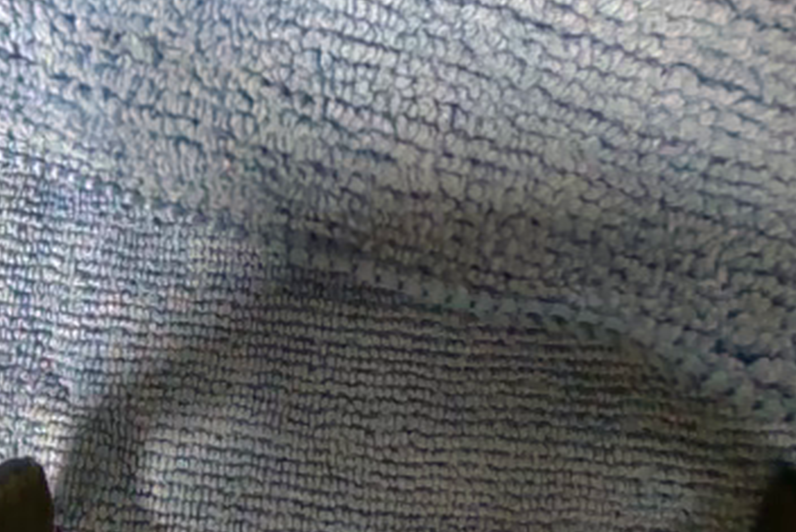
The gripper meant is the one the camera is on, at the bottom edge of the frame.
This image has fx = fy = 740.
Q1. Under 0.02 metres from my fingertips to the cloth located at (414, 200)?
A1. No

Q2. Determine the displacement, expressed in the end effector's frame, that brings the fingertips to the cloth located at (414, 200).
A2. 0.002 metres to the right, then 0.037 metres up, then 0.021 metres forward

